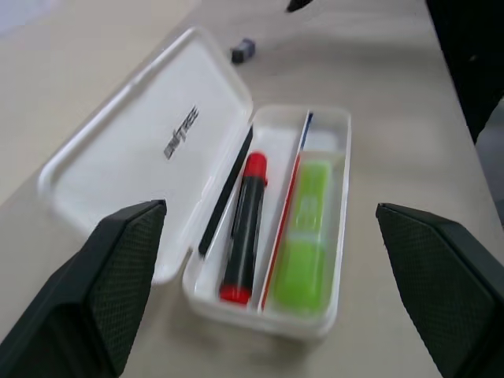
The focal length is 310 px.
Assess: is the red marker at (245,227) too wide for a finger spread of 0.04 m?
No
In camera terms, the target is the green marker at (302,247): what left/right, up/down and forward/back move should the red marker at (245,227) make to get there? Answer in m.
Right 0.03 m, down 0.01 m, back 0.01 m
